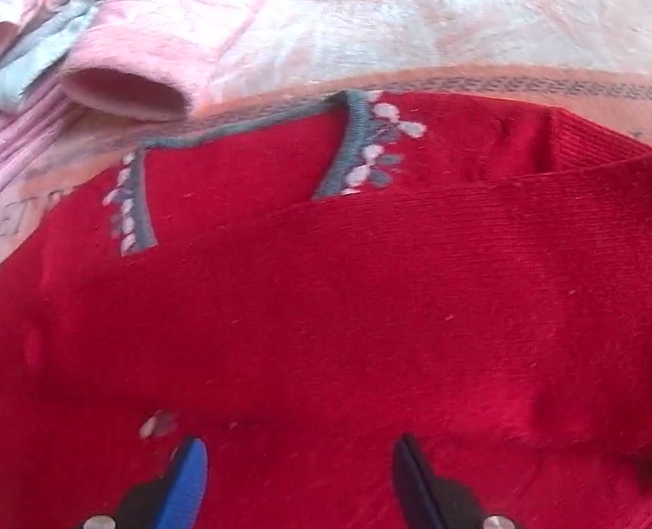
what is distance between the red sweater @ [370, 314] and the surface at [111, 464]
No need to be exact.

Approx. 6 in.

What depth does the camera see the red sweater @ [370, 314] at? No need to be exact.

Approx. 7 in.

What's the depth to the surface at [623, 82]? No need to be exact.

Approx. 8 in.

